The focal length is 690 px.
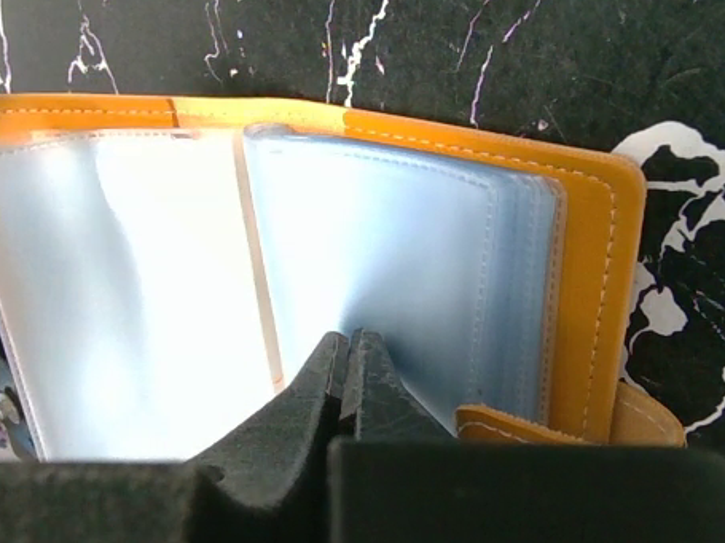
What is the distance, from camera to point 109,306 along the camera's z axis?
17.3cm

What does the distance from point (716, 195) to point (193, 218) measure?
0.359 ft

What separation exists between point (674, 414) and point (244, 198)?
97 millimetres

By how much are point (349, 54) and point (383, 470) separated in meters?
0.11

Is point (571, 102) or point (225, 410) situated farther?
point (225, 410)

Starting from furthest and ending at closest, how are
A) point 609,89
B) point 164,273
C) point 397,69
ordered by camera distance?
point 164,273 → point 397,69 → point 609,89

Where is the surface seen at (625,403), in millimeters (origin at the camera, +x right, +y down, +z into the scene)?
(46, 23, 118)

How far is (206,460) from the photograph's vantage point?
0.264ft

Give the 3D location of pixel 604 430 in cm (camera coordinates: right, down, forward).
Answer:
(4.2, 2.8, 11.9)

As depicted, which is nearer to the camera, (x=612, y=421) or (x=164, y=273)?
(x=612, y=421)

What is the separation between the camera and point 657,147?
0.10 metres

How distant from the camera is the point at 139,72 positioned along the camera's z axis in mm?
175

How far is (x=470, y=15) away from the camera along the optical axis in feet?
0.36

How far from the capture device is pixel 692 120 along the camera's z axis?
0.10m

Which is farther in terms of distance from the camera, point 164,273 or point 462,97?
point 164,273

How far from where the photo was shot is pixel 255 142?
0.14 meters

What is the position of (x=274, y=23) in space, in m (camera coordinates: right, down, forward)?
(-0.017, -0.050, 0.138)

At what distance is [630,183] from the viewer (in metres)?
0.10

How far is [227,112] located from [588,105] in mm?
79

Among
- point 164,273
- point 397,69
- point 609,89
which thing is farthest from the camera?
point 164,273

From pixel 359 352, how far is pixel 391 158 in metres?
0.04

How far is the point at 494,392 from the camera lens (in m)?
0.13
